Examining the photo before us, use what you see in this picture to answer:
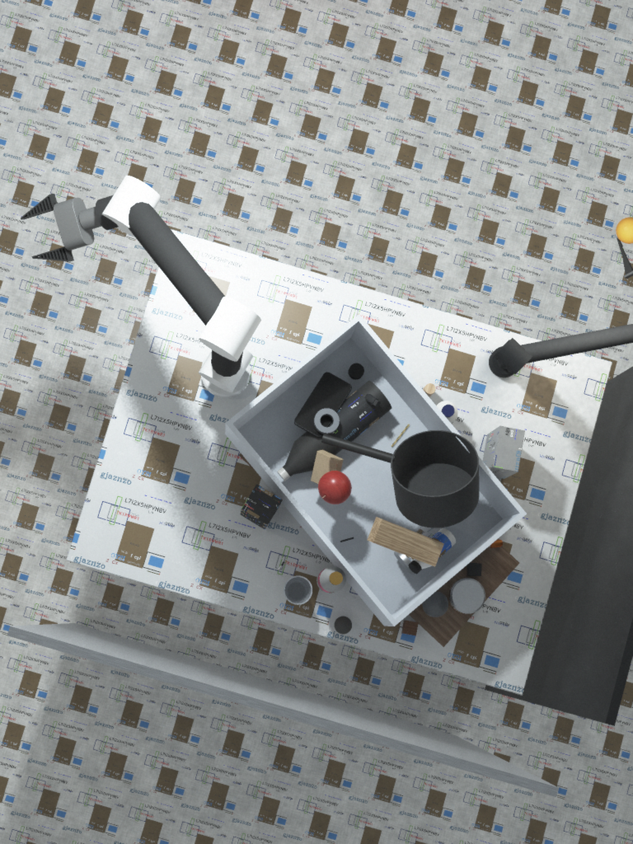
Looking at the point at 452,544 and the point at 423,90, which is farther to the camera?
the point at 423,90

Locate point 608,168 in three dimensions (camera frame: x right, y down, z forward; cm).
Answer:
(90.1, -78.1, 476.7)

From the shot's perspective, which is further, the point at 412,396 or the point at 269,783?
the point at 269,783

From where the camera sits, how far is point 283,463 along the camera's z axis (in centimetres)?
374.3

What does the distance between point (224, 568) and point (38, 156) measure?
5.313ft

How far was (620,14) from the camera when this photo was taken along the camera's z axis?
15.853 ft

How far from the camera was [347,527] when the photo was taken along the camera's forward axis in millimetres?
3733

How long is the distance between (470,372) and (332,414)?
1.270 feet

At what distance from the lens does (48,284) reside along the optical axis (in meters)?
4.615

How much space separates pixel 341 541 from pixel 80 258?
1420 mm

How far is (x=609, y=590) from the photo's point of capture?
11.190 ft

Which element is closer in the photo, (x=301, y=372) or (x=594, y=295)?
(x=301, y=372)

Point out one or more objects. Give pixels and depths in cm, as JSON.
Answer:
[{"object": "box", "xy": [260, 506], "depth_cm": 352.1}, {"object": "pot", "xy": [429, 475], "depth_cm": 362.3}]

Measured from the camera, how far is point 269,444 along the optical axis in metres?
3.747

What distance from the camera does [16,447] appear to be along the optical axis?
4.549 m

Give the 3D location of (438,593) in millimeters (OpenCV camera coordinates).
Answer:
(292, 407, 3684)

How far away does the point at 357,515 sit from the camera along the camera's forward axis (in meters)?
3.738

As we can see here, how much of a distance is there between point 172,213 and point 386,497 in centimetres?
136.6
